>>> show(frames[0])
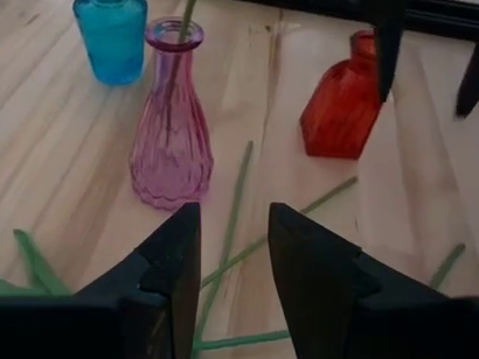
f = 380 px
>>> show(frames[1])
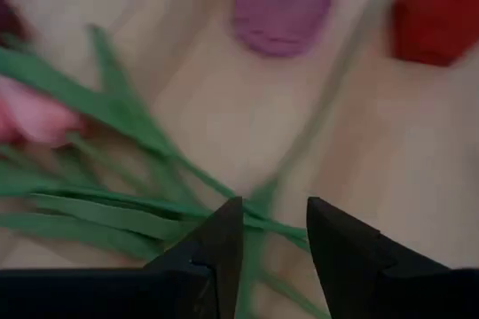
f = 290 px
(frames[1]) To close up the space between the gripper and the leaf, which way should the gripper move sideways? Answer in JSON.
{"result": "left"}
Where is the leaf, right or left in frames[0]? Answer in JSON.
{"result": "left"}
